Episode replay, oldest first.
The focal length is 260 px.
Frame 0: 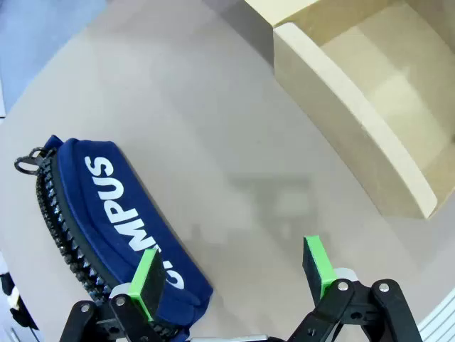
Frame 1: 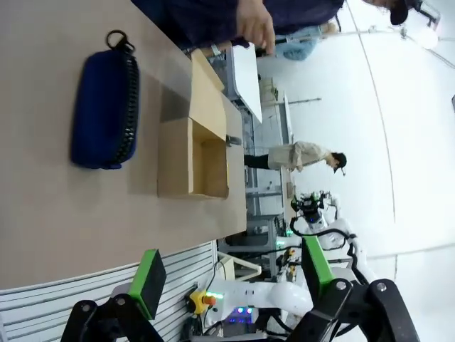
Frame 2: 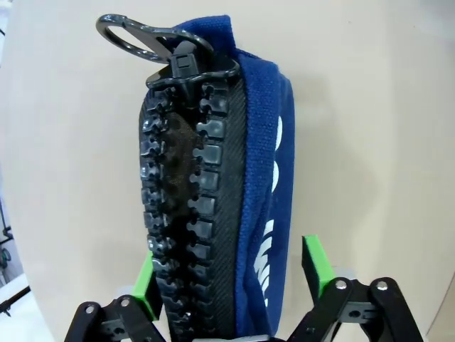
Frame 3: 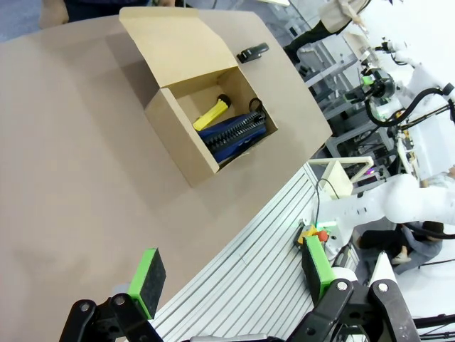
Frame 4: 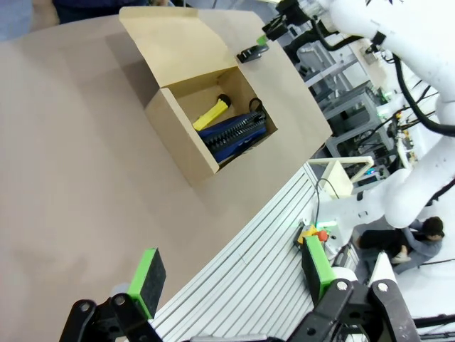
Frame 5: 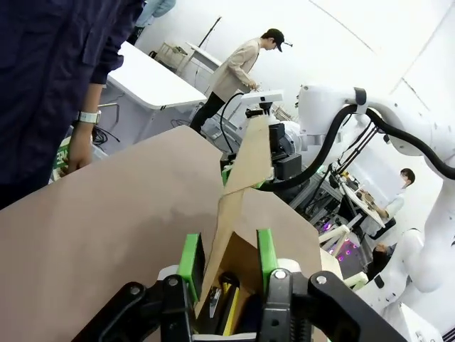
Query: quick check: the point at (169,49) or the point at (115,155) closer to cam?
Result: The point at (115,155).
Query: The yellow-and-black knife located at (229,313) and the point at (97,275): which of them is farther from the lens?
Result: The yellow-and-black knife located at (229,313).
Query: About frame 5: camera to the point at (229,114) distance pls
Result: About 358.3 centimetres.
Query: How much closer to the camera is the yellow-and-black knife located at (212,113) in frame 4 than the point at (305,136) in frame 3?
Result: 24.9 centimetres.
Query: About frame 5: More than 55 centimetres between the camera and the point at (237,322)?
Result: No.
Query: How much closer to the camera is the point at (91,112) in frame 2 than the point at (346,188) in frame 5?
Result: 216.5 centimetres.
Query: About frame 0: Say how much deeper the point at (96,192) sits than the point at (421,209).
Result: About 6.3 centimetres.
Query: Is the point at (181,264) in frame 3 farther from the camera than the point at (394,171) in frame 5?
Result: No.
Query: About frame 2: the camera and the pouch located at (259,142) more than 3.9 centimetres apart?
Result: Yes.
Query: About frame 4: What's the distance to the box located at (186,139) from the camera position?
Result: About 45.2 centimetres.
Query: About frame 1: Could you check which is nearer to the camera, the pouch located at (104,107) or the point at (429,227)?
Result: The pouch located at (104,107).
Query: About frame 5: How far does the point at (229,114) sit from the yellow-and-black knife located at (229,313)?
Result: About 339.9 centimetres.
